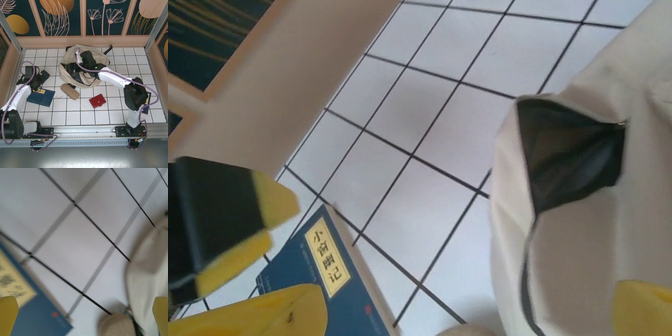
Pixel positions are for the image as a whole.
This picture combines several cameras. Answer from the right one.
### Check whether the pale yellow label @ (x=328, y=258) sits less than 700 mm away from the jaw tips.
Yep.

